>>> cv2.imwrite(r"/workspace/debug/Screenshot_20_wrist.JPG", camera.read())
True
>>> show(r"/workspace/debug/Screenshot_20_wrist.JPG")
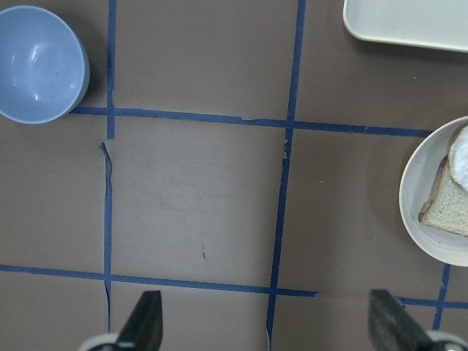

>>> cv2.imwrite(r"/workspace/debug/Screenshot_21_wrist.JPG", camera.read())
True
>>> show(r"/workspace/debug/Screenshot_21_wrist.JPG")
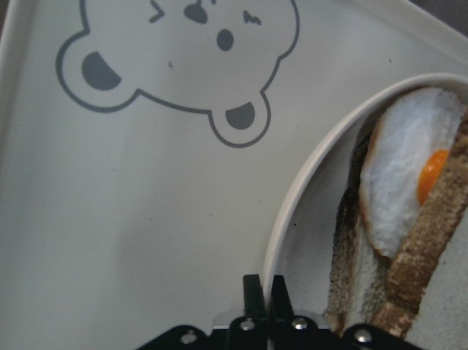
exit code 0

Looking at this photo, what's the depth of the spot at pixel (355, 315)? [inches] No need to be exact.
Roughly 7 inches
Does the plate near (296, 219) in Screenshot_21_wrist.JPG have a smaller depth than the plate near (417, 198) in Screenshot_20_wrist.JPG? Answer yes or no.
Yes
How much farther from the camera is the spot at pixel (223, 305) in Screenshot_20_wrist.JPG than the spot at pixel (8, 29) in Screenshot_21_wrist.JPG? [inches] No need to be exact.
14 inches
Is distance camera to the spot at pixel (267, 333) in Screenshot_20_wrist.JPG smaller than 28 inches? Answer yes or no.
Yes
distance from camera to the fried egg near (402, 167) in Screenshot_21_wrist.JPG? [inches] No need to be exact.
Roughly 7 inches
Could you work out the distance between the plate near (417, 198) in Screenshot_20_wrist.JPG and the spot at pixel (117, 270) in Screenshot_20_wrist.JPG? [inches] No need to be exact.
Roughly 17 inches
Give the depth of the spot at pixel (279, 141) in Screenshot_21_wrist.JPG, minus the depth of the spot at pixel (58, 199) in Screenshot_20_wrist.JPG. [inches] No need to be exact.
-11 inches
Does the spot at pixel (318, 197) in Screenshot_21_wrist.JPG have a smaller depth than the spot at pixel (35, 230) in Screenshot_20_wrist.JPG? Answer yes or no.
Yes
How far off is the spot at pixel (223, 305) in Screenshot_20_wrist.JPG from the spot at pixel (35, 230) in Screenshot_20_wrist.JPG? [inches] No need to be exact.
Roughly 11 inches
